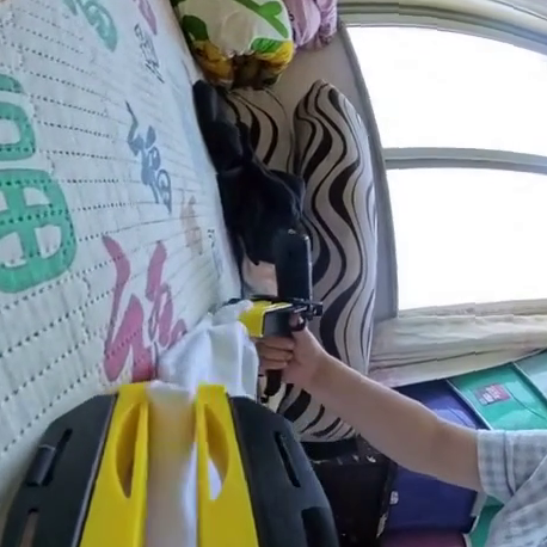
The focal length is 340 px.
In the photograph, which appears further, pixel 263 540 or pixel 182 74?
pixel 182 74

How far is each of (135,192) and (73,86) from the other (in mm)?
79

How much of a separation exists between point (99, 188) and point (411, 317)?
1.638 metres

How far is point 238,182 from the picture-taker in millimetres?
688

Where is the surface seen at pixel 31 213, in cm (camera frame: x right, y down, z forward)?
(-8.6, -2.8, 10.5)

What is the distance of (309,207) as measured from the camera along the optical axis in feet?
3.267

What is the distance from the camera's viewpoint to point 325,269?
0.938 metres

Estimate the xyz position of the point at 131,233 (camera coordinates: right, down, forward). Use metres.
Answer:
(-0.082, -0.027, 0.192)

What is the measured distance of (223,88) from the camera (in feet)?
3.522

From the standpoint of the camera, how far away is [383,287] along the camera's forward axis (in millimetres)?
1552

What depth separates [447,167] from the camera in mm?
1690

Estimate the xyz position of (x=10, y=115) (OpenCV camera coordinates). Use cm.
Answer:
(-9.3, -7.1, 10.1)

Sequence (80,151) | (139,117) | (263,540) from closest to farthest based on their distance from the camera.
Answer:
(263,540)
(80,151)
(139,117)

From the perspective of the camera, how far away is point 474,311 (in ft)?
5.415

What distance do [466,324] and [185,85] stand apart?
60.26 inches

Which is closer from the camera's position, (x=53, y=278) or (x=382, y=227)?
(x=53, y=278)

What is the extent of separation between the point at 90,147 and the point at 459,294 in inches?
76.77

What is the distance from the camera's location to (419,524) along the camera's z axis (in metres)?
0.997

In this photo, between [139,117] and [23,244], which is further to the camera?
[139,117]

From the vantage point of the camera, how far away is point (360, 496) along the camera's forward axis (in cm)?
93.4

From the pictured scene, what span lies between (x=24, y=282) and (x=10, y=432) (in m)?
0.051

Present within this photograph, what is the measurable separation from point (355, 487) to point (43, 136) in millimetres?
1152

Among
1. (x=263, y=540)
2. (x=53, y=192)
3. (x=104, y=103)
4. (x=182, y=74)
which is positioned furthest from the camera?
(x=182, y=74)
